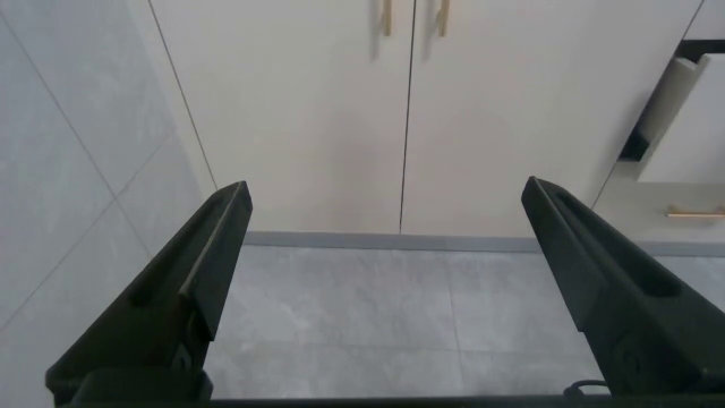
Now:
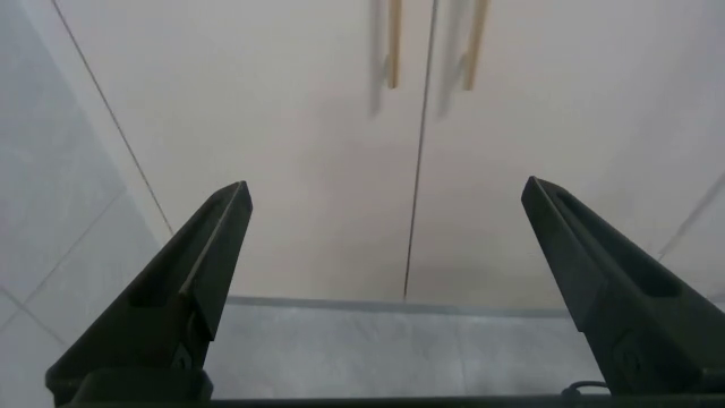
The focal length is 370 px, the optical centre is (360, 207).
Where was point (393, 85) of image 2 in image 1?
[387, 34]
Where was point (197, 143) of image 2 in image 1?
[240, 85]
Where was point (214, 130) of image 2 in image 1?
[253, 74]
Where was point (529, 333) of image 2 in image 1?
[506, 264]
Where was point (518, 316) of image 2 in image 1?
[497, 252]
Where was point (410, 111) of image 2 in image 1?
[401, 56]
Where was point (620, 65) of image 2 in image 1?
[550, 17]
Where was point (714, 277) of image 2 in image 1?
[648, 202]
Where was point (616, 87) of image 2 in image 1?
[550, 35]
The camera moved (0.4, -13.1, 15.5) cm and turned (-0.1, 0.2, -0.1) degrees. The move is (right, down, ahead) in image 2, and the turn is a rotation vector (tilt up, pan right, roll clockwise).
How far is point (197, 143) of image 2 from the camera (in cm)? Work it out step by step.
In image 1: (240, 85)
Lens distortion: small
Corrected for the turn = (240, 85) rotated by (0.1, -0.2, 0.1) degrees = (239, 84)
Shift in y = 84 - 143 = -59 px
Pixels from centre = 84 - 207 = -123 px
Depth = (focal length * move down - pixels from centre * move ahead) / shift = (370 * (-13.1) - (-123) * 15.5) / (-59) = (-4847 - (-1906.5)) / (-59) = -2940.5 / (-59) = 49.8 cm
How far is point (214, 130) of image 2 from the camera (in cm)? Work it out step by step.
In image 1: (253, 74)
Lens distortion: small
Corrected for the turn = (253, 74) rotated by (0.1, -0.2, 0.1) degrees = (252, 73)
Shift in y = 73 - 130 = -57 px
Pixels from centre = 73 - 207 = -134 px
Depth = (focal length * move down - pixels from centre * move ahead) / shift = (370 * (-13.1) - (-134) * 15.5) / (-57) = (-4847 - (-2077)) / (-57) = -2770 / (-57) = 48.6 cm
